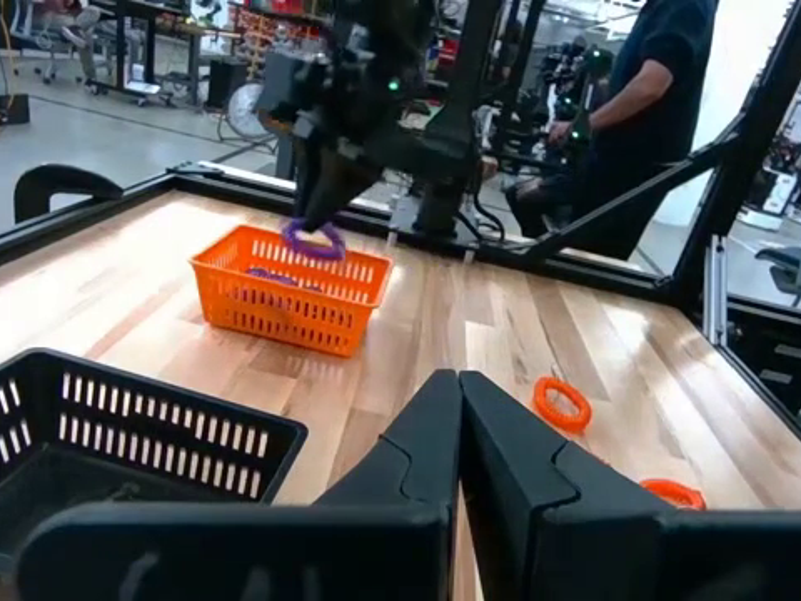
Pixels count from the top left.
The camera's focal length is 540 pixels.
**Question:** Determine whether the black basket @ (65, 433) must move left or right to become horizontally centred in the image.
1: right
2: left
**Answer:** 1

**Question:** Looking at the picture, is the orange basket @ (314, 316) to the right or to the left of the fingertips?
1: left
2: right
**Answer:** 1

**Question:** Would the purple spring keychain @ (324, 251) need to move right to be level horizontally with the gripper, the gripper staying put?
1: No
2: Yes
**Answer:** 2

